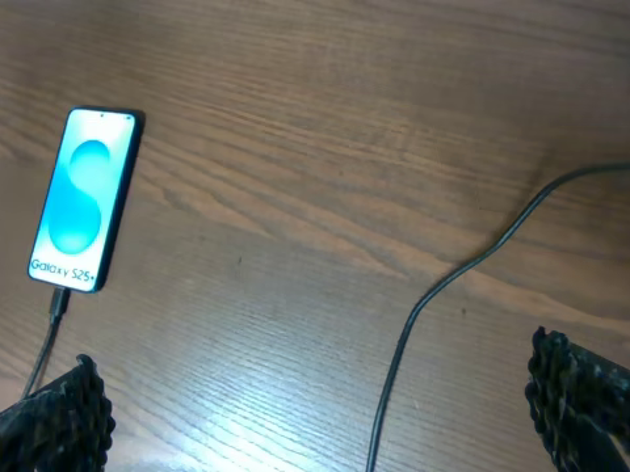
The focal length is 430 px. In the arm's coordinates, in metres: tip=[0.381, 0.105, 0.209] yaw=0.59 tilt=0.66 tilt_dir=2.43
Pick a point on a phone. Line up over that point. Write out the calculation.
Phone: pixel (104, 130)
Spot straight below the gripper: (367, 344)
Error right in the picture ~ -0.220 m
Error up in the picture ~ 0.177 m
Picture right, in the arm's axes = (cos(yaw), sin(yaw)) = (cos(0.59), sin(0.59)) = (0.831, 0.556)
Picture up, in the arm's axes = (-sin(yaw), cos(yaw)) = (-0.556, 0.831)
Move = error right * picture right + error up * picture up = -0.220 * (0.831, 0.556) + 0.177 * (-0.556, 0.831) = (-0.281, 0.025) m
New position = tip + move = (0.381, 0.105) + (-0.281, 0.025) = (0.100, 0.130) m
Distance to move = sqrt((-0.281)**2 + 0.025**2) = 0.282 m
Lined up already (within 0.02 m)? 0.282 >= 0.02, so no
